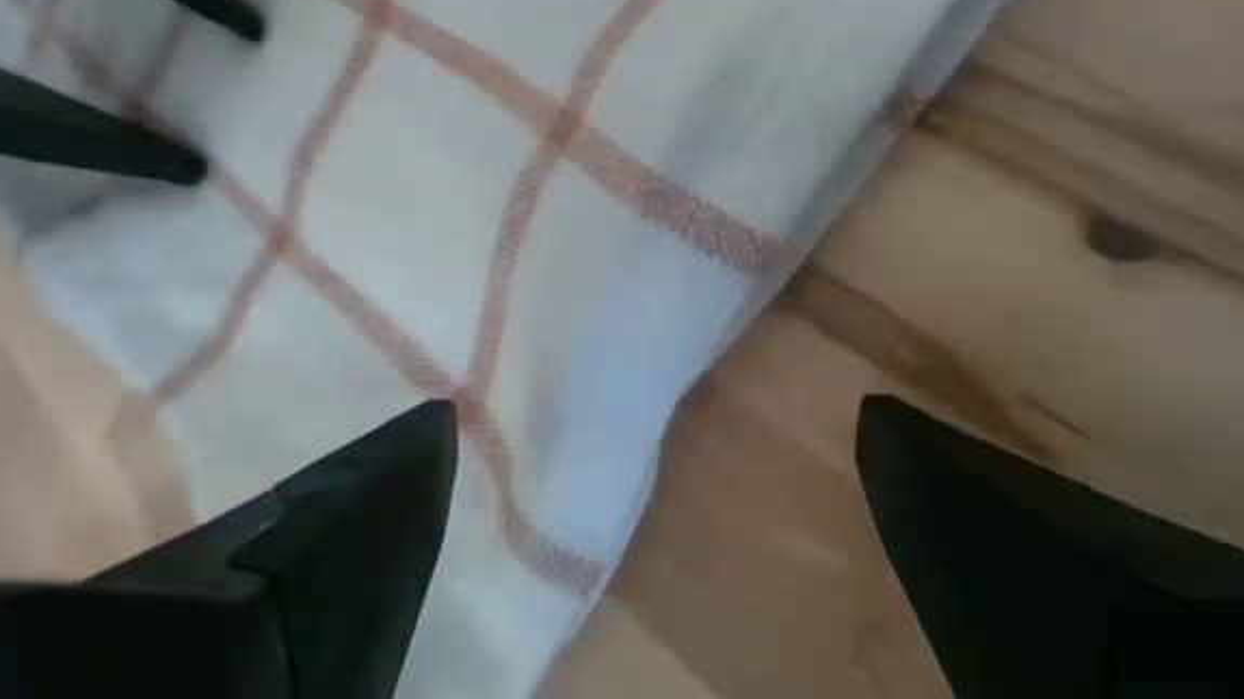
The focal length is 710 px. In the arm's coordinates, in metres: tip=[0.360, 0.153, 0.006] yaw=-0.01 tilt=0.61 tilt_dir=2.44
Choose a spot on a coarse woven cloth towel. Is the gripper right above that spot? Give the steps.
Coarse woven cloth towel: at (550, 126)
Spot straight below the gripper: (698, 423)
Gap right in the image ~ -0.032 m
Gap up in the image ~ 0.055 m
Image right, in the arm's axes = (cos(yaw), sin(yaw)) = (cos(-0.01), sin(-0.01)) = (1.000, -0.010)
Image up, in the arm's axes = (-sin(yaw), cos(yaw)) = (0.010, 1.000)
Move = gap right * image right + gap up * image up = -0.032 * (1.000, -0.010) + 0.055 * (0.010, 1.000) = (-0.031, 0.055) m
Target = tip + move = (0.360, 0.153) + (-0.031, 0.055) = (0.329, 0.208) m
Length of the move = sqrt((-0.031)**2 + 0.055**2) = 0.063 m
Lined up (within 0.02 m)? 0.063 >= 0.02, so no
